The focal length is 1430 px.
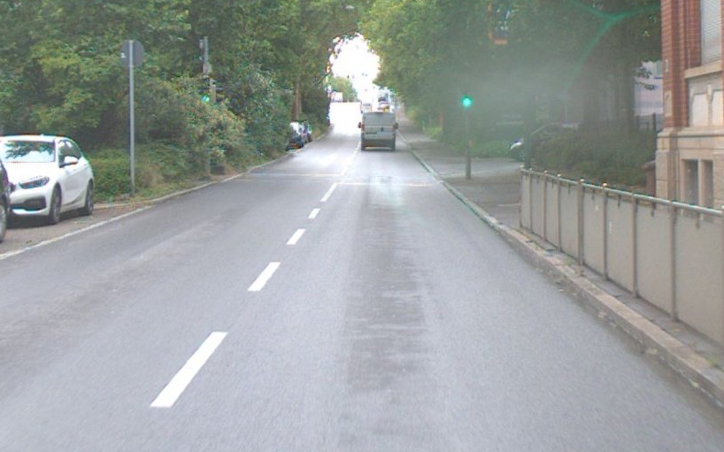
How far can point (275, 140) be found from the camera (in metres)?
63.4

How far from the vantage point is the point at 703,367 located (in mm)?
9002

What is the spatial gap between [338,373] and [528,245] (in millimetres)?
10588

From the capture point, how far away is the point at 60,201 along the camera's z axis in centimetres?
2434

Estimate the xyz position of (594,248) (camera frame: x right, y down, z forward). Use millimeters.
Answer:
(2545, 242, 15590)

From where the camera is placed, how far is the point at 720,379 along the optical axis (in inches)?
339

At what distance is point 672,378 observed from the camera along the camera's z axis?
9.04 m

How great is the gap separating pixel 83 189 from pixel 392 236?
24.2ft

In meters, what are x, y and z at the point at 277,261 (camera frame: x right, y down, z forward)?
(-1.00, 0.40, 17.14)

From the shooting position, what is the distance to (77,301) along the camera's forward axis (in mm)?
13107

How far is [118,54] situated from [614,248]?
18754 mm

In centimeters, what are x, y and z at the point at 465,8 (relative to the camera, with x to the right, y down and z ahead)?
(326, -656, 4472)

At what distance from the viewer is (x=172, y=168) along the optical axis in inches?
1357

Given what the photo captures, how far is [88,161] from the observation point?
87.9 ft

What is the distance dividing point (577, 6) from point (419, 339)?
89.7ft

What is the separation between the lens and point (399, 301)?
44.0 feet

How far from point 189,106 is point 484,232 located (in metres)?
18.3
